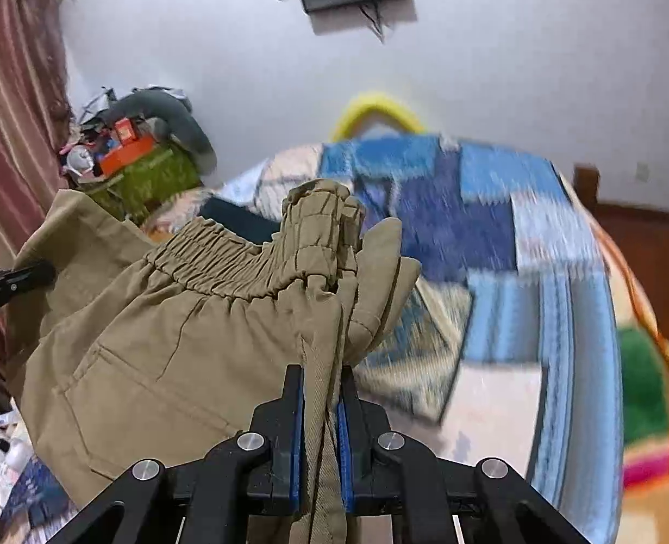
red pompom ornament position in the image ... Not found.
